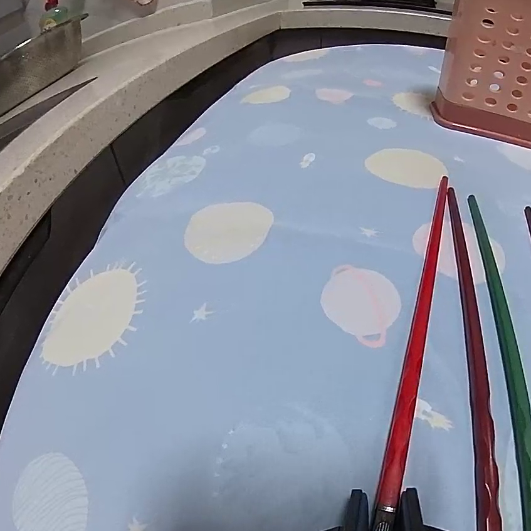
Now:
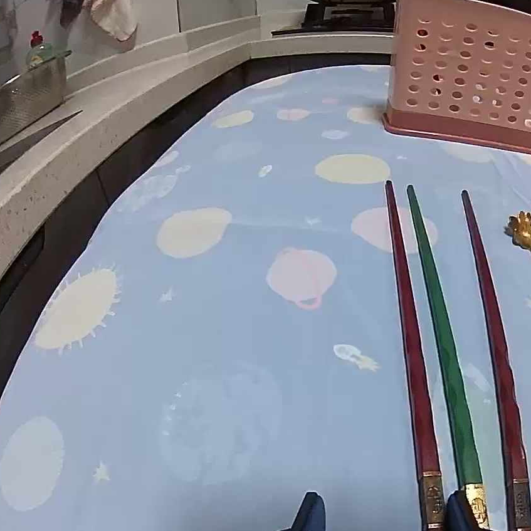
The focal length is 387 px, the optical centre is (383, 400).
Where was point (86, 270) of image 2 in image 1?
[100, 268]
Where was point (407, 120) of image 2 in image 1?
[460, 113]
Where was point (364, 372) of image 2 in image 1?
[437, 432]
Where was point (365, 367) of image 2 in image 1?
[437, 426]
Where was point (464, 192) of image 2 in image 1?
[528, 208]
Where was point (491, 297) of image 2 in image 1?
out of view
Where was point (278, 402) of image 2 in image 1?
[342, 464]
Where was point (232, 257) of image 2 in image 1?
[276, 270]
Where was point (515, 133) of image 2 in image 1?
out of view
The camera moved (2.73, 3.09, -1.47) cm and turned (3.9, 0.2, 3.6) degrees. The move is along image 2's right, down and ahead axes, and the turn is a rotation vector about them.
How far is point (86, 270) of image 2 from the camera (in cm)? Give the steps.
In image 1: (100, 268)
Lens distortion: too large to triangulate
Depth by eye ≈ 18.1 cm
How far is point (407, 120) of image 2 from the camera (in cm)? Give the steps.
In image 1: (460, 113)
Lens distortion: too large to triangulate
Depth by eye ≈ 28.0 cm
